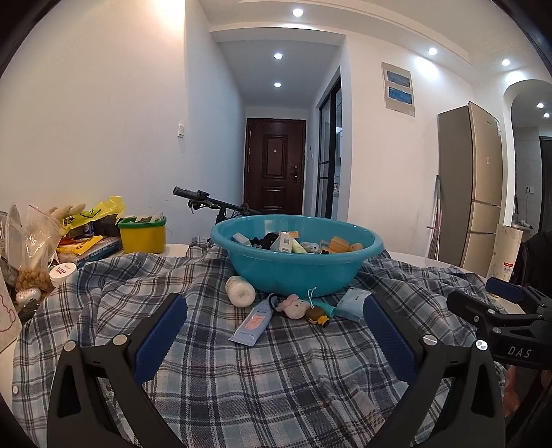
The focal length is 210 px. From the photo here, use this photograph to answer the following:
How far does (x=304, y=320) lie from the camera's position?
28.3cm

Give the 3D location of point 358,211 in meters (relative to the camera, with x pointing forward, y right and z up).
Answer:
(1.610, 0.670, 0.173)

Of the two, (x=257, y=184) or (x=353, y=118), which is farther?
(x=257, y=184)

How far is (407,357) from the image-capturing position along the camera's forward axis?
0.061 m

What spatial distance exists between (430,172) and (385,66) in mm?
1056

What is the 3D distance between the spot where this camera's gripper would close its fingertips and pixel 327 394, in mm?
130

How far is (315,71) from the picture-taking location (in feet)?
6.988

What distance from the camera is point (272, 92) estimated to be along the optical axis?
2999 millimetres

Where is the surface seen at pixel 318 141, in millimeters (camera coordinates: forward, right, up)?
(3074, 672, 1446)

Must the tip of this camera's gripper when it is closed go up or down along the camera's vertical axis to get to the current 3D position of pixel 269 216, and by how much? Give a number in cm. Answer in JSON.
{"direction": "up", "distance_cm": 7.8}

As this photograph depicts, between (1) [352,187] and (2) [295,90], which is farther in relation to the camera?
(2) [295,90]

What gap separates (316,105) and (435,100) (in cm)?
204.6

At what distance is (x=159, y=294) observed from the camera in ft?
1.029

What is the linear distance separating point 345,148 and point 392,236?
87.2 cm

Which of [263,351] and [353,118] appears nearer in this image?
[263,351]

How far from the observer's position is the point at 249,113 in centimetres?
377.3

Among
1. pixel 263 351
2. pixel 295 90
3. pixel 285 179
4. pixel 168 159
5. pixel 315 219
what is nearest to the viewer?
pixel 263 351

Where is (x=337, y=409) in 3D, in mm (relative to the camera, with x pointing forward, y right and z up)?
(134, 55, -158)

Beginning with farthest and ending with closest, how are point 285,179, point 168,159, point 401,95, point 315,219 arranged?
1. point 285,179
2. point 401,95
3. point 168,159
4. point 315,219

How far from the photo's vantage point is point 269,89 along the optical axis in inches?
113.72

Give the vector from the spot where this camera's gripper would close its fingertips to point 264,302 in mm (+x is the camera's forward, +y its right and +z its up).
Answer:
(166, -15, -67)

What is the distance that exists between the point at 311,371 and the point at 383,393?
83 mm

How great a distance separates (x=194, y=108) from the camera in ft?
4.467

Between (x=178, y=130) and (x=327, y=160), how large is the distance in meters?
1.995

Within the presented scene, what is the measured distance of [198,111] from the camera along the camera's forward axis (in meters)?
1.452

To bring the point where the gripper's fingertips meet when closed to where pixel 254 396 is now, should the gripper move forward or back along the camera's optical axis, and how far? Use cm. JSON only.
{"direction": "forward", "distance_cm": 2.4}

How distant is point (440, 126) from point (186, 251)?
2213mm
